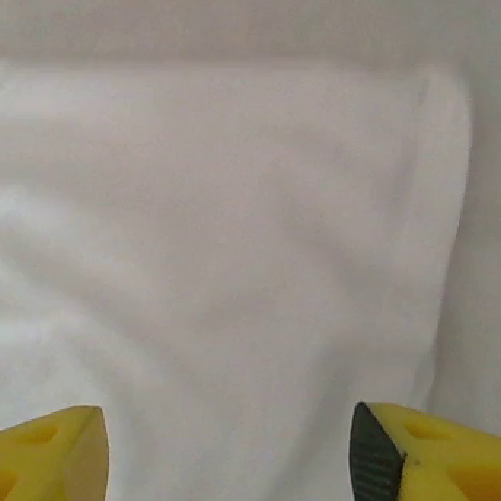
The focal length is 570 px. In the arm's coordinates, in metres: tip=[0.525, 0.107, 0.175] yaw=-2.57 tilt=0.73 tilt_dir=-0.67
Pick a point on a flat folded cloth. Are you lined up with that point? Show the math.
Flat folded cloth: at (124, 246)
Where the gripper would land if lowered vertically: (333, 381)
Gap right in the image: about -0.098 m
Gap up in the image: about 0.063 m
Image right, in the arm's axes = (cos(yaw), sin(yaw)) = (cos(-2.57), sin(-2.57)) = (-0.841, -0.541)
Image up, in the arm's axes = (-sin(yaw), cos(yaw)) = (0.541, -0.841)
Move = gap right * image right + gap up * image up = -0.098 * (-0.841, -0.541) + 0.063 * (0.541, -0.841) = (0.117, 0.000) m
New position = tip + move = (0.525, 0.107) + (0.117, 0.000) = (0.642, 0.107) m
Length of the move = sqrt(0.117^2 + 0.000^2) = 0.117 m
Lined up (within 0.02 m)? 0.117 >= 0.02, so no
